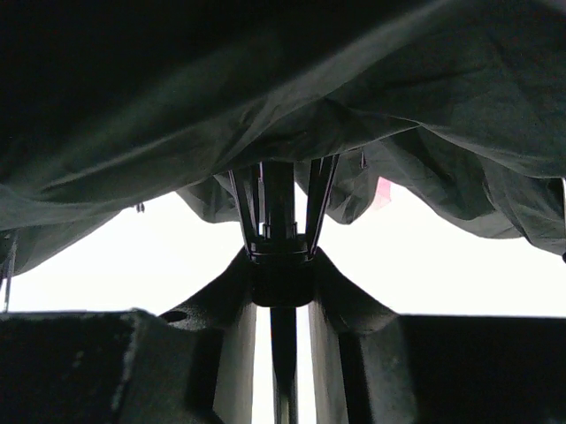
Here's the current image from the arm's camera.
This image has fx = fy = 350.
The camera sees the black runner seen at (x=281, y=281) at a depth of 12.0 cm.
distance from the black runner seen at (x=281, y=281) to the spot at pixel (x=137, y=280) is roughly 64.8 cm
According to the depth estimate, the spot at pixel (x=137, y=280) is 68.4 cm from the camera.
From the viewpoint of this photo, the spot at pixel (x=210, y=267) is 62.6 cm away.
